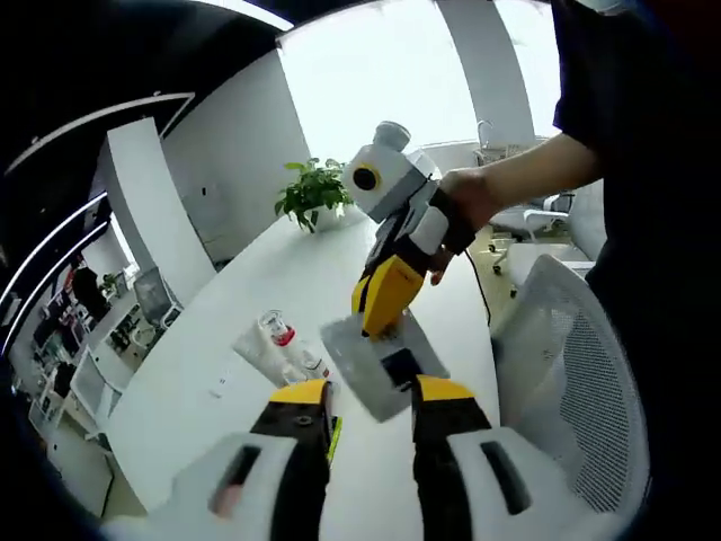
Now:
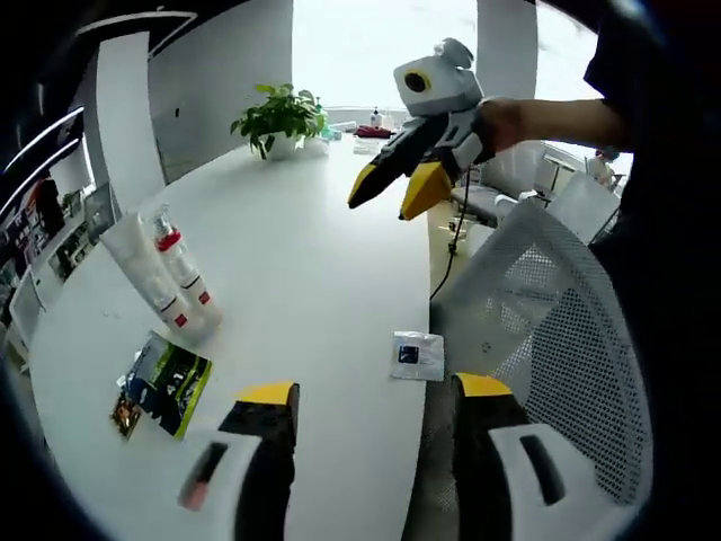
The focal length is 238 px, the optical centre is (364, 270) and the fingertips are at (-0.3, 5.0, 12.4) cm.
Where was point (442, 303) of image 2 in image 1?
[498, 338]
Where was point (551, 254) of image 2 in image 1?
[564, 293]
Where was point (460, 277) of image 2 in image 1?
[506, 317]
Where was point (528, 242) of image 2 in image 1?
[549, 286]
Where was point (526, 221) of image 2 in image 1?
[544, 270]
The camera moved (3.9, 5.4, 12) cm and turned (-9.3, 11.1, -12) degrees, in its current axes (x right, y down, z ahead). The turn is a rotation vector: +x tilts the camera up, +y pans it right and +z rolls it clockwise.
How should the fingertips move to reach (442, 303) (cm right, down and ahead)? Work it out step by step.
In image 1: (498, 338)
Lens distortion: too large to triangulate
Depth by eye ≈ 31.2 cm
Right of the camera ≈ 10.6 cm
Down from the camera ≈ 4.6 cm
Offset = (right, down, depth) - fingertips = (10.6, 4.6, 31.2) - (-0.3, 5.0, 12.4) = (10.9, -0.4, 18.8) cm
Between the fingers? no
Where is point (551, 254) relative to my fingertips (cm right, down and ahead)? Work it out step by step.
In image 1: (564, 293)
Lens distortion: too large to triangulate
Depth by eye ≈ 17.6 cm
Right of the camera ≈ 17.9 cm
Down from the camera ≈ -1.6 cm
Offset = (right, down, depth) - fingertips = (17.9, -1.6, 17.6) - (-0.3, 5.0, 12.4) = (18.2, -6.6, 5.2) cm
Between the fingers? no
